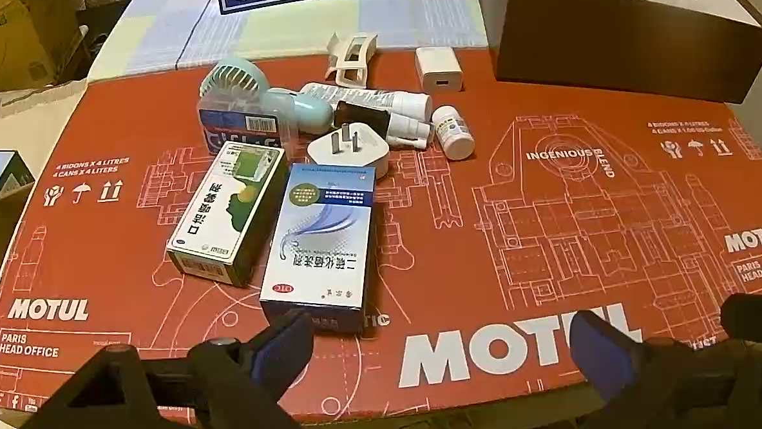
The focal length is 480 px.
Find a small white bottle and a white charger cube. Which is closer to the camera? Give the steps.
Small white bottle: at (453, 134), depth ~ 40.7 cm
White charger cube: at (439, 70), depth ~ 47.3 cm
Comparison: 40.7 < 47.3
Closer: small white bottle
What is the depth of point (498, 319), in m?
0.324
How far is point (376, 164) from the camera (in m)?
0.383
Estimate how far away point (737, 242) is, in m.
0.387
